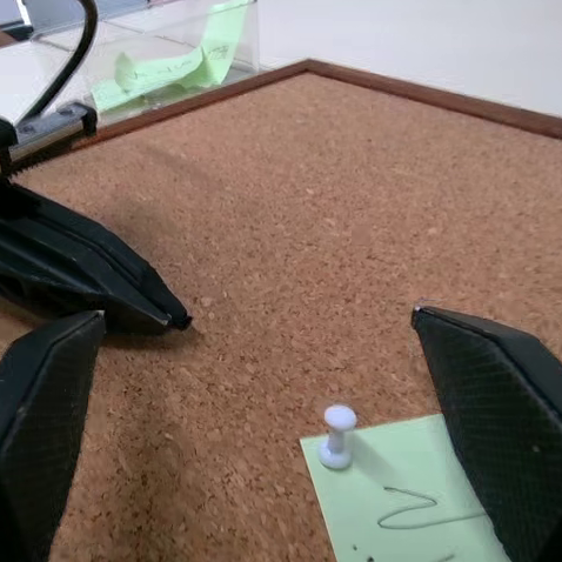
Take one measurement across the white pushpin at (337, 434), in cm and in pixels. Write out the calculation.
Actual size ≈ 1.5 cm
Endpoints: (333, 468), (342, 405)
Size in pixels = √((342 − 333)² + (468 − 405)²) = 64 px
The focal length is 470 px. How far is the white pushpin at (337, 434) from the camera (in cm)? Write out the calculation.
Depth = focal length × actual size ÷ size in pixels = 470 × 1.5 ÷ 64 = 11.0 cm
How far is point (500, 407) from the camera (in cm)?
7.3
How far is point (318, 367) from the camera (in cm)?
12.7
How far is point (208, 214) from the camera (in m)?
0.195
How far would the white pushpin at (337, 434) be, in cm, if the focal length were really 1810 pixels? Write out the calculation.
Depth = focal length × actual size ÷ size in pixels = 1810 × 1.5 ÷ 64 = 42.4 cm
